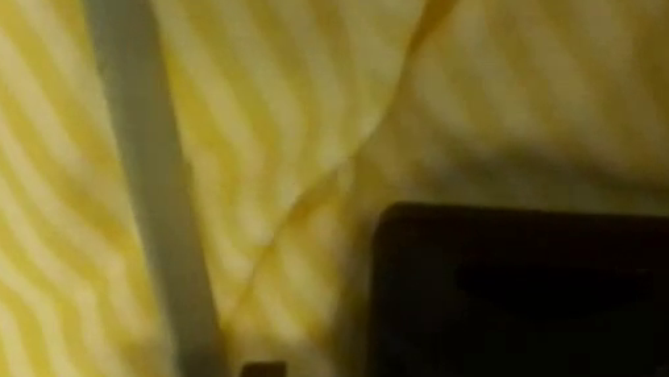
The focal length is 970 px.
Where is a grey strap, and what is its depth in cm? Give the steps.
Position in the image: (153, 125)
Endpoints: (114, 133), (175, 117)
Span in pixels = sqrt((175 - 114)**2 + (133 - 117)**2) = 63 px
Real span ~ 1.0 cm
Distance from the camera = focal length * real span / span in pixels = 970 * 1.0 / 63 = 15.4 cm
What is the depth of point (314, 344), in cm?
17.2
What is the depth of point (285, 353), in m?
0.173
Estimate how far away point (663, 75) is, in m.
0.144
